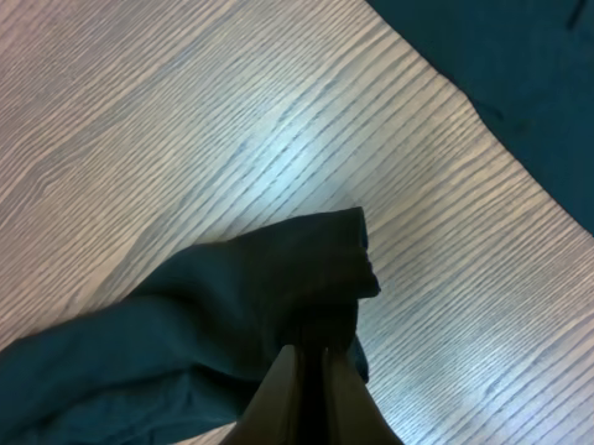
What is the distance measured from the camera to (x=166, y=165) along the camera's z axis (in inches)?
13.16

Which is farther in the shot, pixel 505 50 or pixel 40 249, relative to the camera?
pixel 40 249

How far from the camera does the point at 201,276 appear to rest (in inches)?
12.87

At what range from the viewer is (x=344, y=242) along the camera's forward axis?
0.323 metres

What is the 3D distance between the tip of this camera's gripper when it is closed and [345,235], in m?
0.232

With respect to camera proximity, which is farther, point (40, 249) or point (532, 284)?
point (40, 249)

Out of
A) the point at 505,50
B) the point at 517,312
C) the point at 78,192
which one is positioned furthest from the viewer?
the point at 78,192

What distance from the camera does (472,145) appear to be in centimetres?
31.1

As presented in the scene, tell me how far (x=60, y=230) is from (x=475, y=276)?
1.147 ft

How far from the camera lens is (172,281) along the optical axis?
33.4 centimetres

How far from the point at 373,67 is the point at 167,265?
231mm

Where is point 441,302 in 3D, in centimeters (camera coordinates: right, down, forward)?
(11.8, 6.5, 32.4)

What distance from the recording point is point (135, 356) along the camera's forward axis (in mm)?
335

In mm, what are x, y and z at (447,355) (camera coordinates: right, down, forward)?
(125, 110, 328)

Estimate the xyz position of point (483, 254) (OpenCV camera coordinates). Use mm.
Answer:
(151, 26, 318)

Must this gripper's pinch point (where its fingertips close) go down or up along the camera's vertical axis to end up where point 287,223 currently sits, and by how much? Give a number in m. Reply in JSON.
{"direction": "up", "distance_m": 0.034}

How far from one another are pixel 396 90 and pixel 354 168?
0.227 feet

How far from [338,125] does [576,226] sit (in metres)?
0.206

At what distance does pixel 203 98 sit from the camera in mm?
327

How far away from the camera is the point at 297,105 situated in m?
0.321

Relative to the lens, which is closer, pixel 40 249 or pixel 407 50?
pixel 407 50

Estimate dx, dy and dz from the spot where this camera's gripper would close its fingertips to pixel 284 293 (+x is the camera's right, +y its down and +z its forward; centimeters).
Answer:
(-1.4, 2.3, 23.3)

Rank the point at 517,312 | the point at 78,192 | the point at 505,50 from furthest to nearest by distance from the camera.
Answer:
the point at 78,192 → the point at 517,312 → the point at 505,50

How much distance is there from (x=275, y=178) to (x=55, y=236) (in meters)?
0.196

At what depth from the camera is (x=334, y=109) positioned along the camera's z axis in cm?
31.8

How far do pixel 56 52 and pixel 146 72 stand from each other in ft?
0.255

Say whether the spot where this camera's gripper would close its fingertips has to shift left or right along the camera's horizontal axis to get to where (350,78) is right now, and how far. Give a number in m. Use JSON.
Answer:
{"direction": "right", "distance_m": 0.039}
